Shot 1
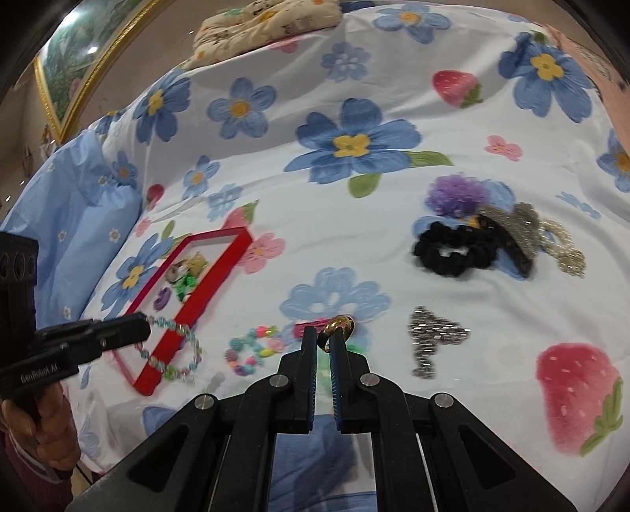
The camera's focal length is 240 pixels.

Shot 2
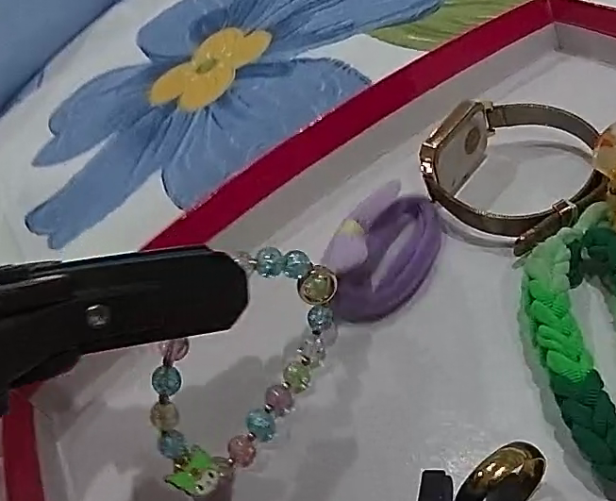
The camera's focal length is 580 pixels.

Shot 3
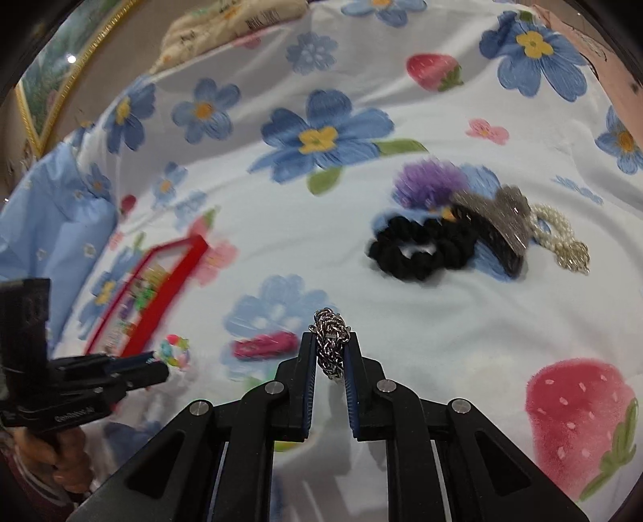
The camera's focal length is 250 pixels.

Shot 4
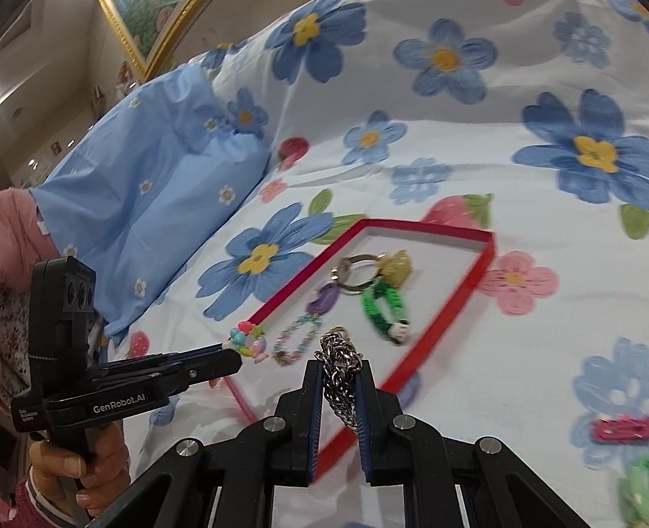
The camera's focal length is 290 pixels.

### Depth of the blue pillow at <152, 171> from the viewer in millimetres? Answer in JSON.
{"answer_mm": 732}

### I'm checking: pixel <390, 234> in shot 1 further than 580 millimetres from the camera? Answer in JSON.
{"answer": false}

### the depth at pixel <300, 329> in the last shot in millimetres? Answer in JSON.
{"answer_mm": 324}

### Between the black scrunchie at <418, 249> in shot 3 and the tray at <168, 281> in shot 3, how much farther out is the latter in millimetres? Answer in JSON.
{"answer_mm": 90}

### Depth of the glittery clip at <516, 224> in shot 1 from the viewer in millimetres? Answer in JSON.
{"answer_mm": 181}

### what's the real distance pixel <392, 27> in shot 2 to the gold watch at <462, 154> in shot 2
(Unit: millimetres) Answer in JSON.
{"answer_mm": 116}

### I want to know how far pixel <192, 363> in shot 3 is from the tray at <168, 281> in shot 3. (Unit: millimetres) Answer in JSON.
{"answer_mm": 134}

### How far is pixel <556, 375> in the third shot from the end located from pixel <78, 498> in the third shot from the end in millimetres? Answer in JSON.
{"answer_mm": 161}

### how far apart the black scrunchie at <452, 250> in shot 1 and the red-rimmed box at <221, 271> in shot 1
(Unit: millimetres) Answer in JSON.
{"answer_mm": 293}

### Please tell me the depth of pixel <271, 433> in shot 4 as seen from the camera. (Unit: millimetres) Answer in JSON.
{"answer_mm": 66}

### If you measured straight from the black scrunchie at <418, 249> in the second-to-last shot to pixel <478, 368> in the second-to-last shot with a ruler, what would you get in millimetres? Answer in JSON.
{"answer_mm": 103}

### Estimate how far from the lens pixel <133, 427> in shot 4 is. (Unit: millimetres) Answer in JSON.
{"answer_mm": 302}

